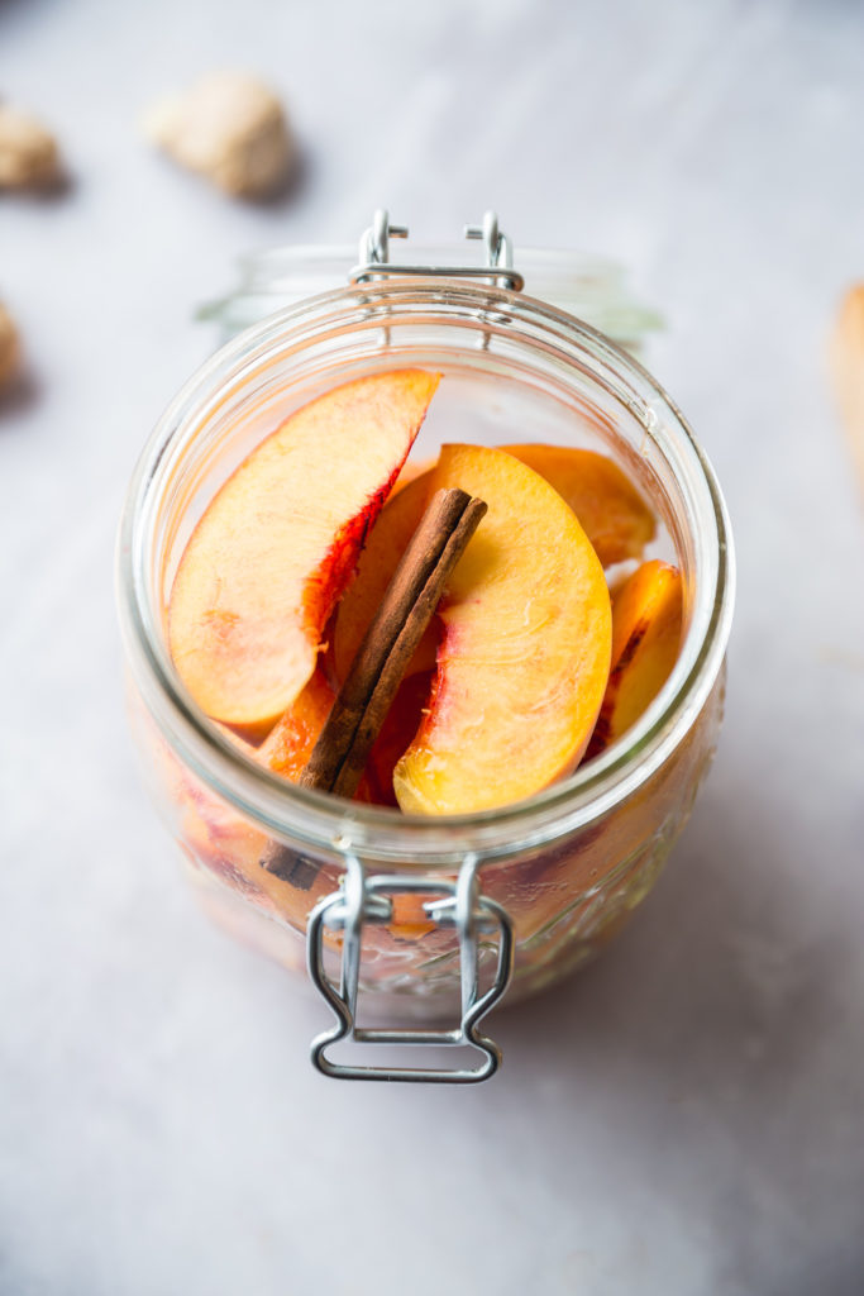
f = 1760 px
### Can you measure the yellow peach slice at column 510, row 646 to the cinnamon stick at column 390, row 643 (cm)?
2.3 centimetres

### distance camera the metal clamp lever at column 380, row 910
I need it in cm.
27.9 centimetres

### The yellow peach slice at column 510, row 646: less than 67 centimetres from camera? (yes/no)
Yes

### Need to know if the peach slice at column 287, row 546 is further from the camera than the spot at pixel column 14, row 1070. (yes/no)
No

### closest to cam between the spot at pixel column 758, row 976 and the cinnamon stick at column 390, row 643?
The cinnamon stick at column 390, row 643

